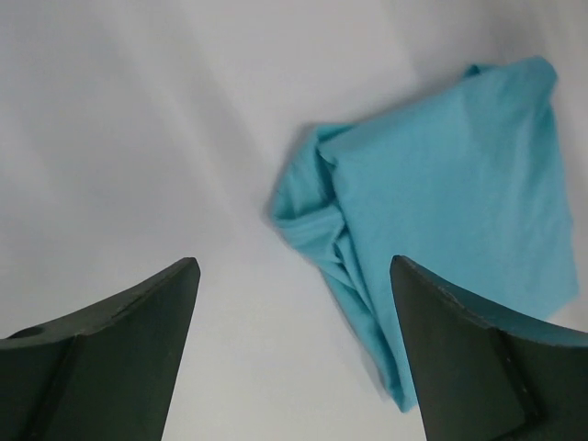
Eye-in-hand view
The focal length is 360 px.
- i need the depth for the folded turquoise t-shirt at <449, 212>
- 272 mm
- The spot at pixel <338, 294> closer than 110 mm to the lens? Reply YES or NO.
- NO
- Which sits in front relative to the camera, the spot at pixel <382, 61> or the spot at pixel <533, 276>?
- the spot at pixel <382, 61>
